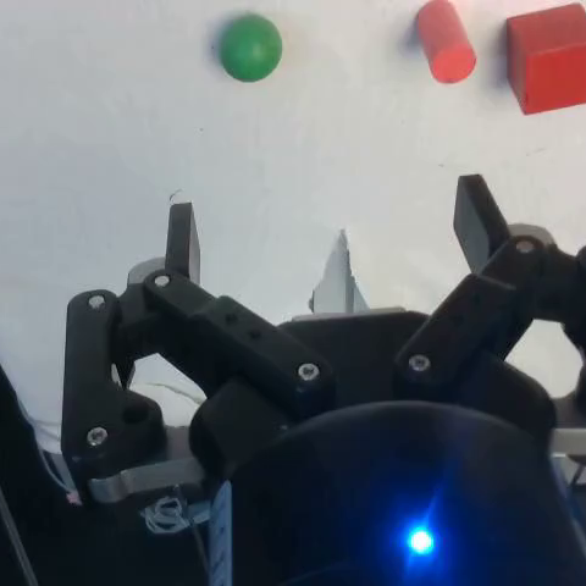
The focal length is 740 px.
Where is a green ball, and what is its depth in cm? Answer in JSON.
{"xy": [250, 49], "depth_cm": 49.7}
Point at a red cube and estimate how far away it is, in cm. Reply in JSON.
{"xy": [554, 45], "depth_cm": 48.9}
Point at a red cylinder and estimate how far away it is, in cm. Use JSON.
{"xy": [448, 51], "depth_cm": 47.4}
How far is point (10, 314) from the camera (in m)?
0.76
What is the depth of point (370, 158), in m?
0.61
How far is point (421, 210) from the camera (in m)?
0.65
